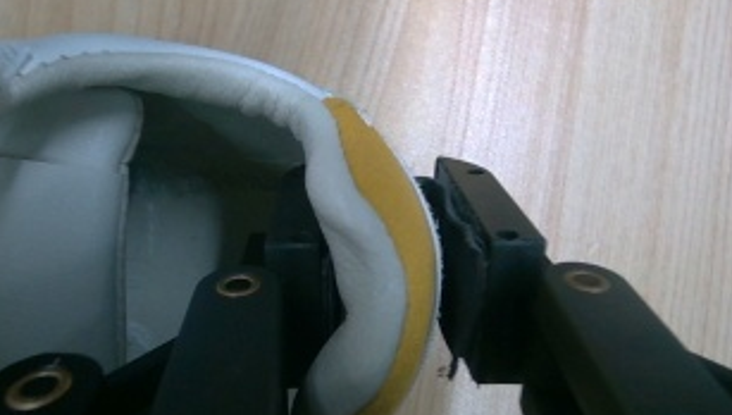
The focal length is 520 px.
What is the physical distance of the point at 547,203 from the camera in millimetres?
135

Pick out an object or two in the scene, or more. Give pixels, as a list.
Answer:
- small white shoe (79,227)

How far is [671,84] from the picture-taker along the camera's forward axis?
14.2 cm

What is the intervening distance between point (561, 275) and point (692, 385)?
2.3 cm

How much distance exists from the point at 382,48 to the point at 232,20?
0.038 metres

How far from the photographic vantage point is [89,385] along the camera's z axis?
5.9cm

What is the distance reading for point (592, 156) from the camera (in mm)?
137

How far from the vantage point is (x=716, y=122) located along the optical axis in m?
0.142

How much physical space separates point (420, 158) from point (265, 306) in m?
0.072

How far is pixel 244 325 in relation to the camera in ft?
0.218

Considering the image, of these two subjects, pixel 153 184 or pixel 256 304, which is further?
pixel 153 184

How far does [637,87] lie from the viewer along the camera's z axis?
5.53 inches

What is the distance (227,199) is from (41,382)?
0.196ft

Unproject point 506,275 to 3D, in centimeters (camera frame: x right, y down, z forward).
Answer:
(2.1, 1.0, 7.8)

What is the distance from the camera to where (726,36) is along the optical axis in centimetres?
14.5

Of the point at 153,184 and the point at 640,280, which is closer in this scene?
the point at 153,184

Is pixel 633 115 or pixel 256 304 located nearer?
pixel 256 304

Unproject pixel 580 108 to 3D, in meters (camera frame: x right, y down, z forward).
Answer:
(0.056, -0.026, 0.138)
